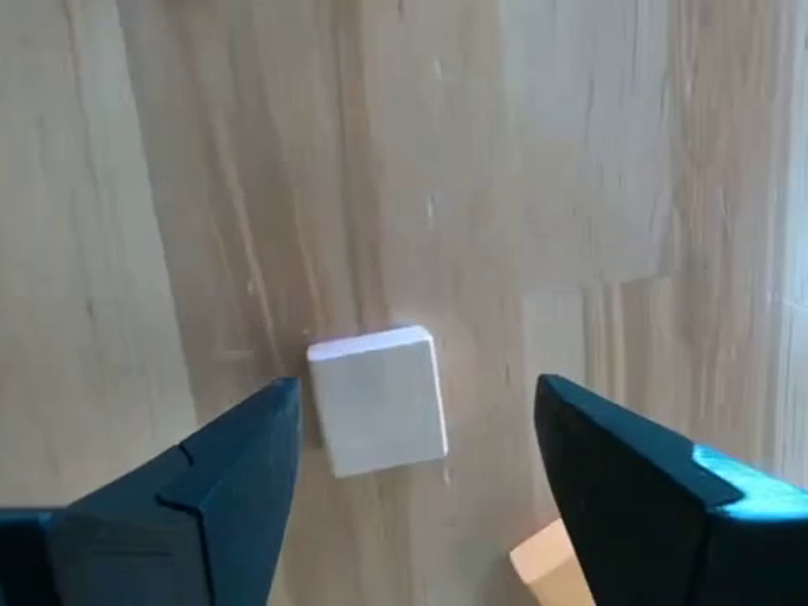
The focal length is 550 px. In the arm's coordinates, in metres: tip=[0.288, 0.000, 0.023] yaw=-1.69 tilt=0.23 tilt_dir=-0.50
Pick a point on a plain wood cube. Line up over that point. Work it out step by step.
Plain wood cube: pixel (371, 369)
Going straight down, the gripper lands at: (402, 357)
Offset right in the image ≈ -0.008 m
Offset up in the image ≈ -0.002 m
Image right, in the arm's axes = (cos(yaw), sin(yaw)) = (cos(-1.69), sin(-1.69)) = (-0.119, -0.993)
Image up, in the arm's axes = (-sin(yaw), cos(yaw)) = (0.993, -0.119)
Move = offset right × image right + offset up × image up = -0.008 × (-0.119, -0.993) + (-0.002) × (0.993, -0.119) = (-0.001, 0.008) m
Target = tip + move = (0.288, 0.000) + (-0.001, 0.008) = (0.287, 0.008) m
Distance to move = √((-0.001)² + 0.008²) = 0.008 m
Lined up already (within 0.02 m)? 0.008 < 0.02, so yes
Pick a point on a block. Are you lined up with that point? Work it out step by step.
Block: pixel (542, 558)
Going straight down, the gripper lands at: (402, 357)
Offset right in the image ≈ 0.040 m
Offset up in the image ≈ -0.057 m
Image right, in the arm's axes = (cos(yaw), sin(yaw)) = (cos(-1.69), sin(-1.69)) = (-0.119, -0.993)
Image up, in the arm's axes = (-sin(yaw), cos(yaw)) = (0.993, -0.119)
Move = offset right × image right + offset up × image up = 0.040 × (-0.119, -0.993) + (-0.057) × (0.993, -0.119) = (-0.061, -0.033) m
Target = tip + move = (0.288, 0.000) + (-0.061, -0.033) = (0.227, -0.033) m
Distance to move = √((-0.061)² + (-0.033)²) = 0.069 m
Lined up (within 0.02 m)? 0.069 ≥ 0.02, so no
